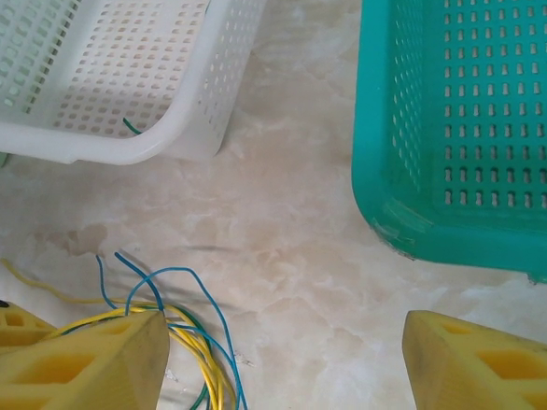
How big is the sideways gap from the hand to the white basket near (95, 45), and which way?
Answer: left by 18.3 cm
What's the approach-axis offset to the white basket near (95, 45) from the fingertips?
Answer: 31.3 cm
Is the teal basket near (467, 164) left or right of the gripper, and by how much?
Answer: right by 11.8 cm
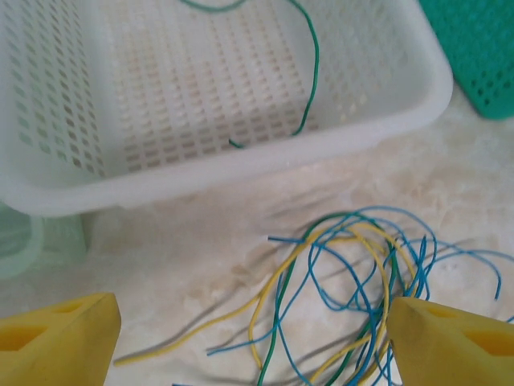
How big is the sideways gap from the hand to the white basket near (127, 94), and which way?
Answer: left by 11.2 cm
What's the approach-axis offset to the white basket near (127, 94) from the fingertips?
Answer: 21.9 cm
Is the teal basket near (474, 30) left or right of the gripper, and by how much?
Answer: right by 18.5 cm
